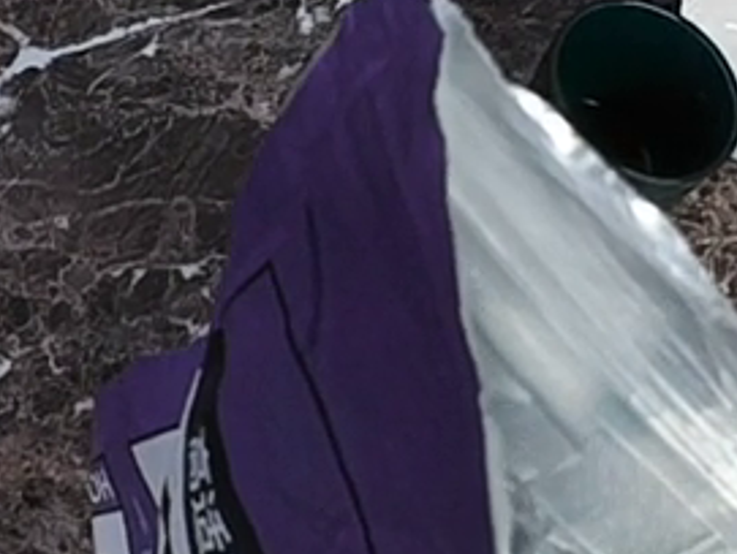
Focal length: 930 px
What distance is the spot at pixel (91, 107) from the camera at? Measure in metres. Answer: 0.412 metres
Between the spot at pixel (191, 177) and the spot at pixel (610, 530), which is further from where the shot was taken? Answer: the spot at pixel (191, 177)
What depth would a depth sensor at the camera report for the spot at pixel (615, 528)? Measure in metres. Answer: 0.082 metres
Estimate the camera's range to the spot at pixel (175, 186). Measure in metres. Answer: 0.407 metres
